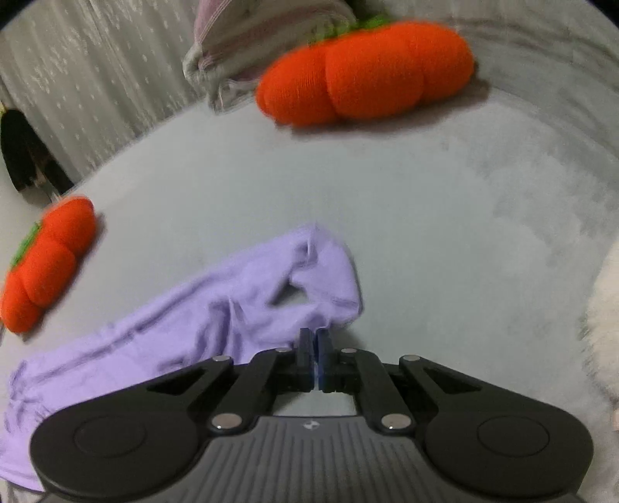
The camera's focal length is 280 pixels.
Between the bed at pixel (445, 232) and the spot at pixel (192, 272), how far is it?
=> approx 252 mm
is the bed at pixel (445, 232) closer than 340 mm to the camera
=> Yes.
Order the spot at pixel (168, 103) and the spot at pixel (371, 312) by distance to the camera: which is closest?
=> the spot at pixel (371, 312)
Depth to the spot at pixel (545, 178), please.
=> The depth is 206 mm.
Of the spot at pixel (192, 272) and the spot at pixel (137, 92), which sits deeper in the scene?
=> The spot at pixel (137, 92) is further away.
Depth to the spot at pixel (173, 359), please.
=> The camera is 216 mm from the spot at pixel (173, 359).
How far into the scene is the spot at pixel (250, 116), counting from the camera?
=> The depth is 590 mm.
